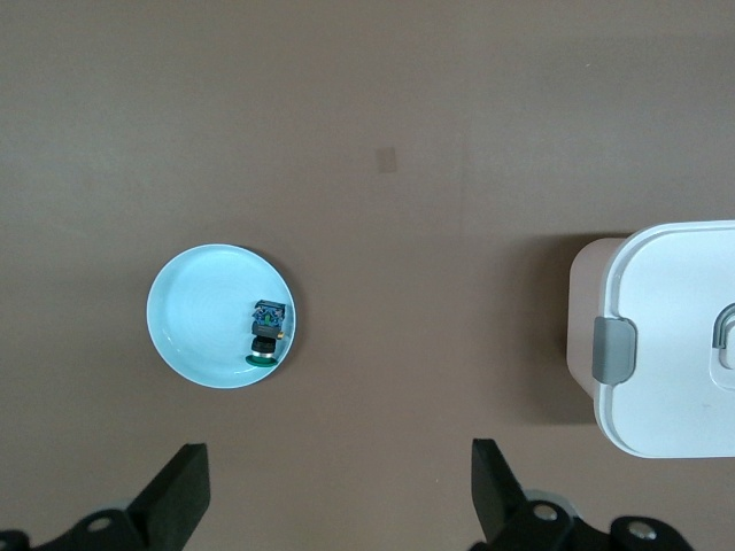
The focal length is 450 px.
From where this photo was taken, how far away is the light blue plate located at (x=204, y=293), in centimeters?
About 56.4 cm.
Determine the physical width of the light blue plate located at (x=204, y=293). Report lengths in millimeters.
About 186 mm.
